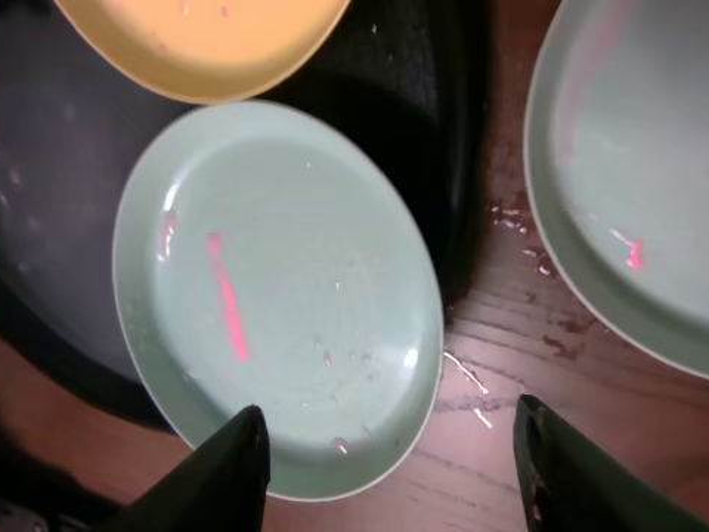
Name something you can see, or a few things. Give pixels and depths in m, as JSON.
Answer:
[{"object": "mint plates", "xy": [309, 296], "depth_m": 0.238}]

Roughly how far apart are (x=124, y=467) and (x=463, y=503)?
245 millimetres

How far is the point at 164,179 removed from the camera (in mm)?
246

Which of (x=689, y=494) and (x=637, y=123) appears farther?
(x=689, y=494)

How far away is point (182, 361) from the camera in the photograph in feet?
0.930

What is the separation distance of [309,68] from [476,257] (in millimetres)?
109

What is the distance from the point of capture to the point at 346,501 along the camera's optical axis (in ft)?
0.931

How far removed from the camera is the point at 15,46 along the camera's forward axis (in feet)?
0.858

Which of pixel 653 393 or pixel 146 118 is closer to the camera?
pixel 653 393

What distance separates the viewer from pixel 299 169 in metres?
0.221

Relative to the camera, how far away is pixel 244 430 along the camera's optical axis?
3.24 inches

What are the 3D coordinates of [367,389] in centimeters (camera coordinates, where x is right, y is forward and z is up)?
(0.6, 23.6, -6.1)

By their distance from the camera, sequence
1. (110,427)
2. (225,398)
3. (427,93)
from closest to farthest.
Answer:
1. (427,93)
2. (225,398)
3. (110,427)

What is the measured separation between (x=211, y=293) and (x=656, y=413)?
222mm

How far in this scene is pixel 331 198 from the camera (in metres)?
0.220

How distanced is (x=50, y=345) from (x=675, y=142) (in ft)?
1.219

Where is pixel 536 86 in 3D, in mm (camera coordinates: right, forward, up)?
(63, 161, 62)

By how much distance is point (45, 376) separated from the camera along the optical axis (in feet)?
1.143
